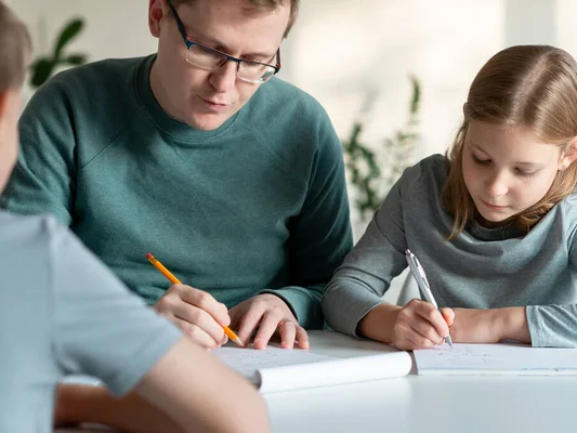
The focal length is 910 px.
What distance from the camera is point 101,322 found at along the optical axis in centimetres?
68

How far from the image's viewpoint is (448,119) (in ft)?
13.0

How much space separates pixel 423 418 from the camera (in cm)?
112

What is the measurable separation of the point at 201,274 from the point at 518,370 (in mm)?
699

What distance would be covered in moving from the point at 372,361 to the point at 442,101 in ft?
9.14

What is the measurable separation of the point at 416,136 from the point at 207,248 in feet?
7.56

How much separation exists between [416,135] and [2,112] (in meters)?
3.31

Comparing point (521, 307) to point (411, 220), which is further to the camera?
point (411, 220)

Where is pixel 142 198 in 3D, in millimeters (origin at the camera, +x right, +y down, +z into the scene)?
(-282, -34, 1766)

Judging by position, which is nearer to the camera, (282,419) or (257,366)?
(282,419)

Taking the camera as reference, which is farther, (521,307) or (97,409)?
(521,307)

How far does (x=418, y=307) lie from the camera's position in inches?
58.2

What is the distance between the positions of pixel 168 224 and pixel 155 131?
0.18 metres

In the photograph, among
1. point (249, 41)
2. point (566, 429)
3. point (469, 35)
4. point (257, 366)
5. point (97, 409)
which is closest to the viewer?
point (97, 409)

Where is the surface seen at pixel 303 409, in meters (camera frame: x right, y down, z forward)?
(0.02, 0.25, 1.16)

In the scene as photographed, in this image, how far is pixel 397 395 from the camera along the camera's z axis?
48.0 inches

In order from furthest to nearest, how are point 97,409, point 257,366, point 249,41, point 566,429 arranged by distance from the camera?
point 249,41
point 257,366
point 566,429
point 97,409

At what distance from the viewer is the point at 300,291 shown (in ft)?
5.66

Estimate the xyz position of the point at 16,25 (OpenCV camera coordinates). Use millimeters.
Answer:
(-227, -160, 765)

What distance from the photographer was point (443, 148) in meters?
3.98

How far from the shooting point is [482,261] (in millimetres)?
1724

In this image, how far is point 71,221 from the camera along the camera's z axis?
1792mm

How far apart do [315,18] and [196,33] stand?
2.42 m
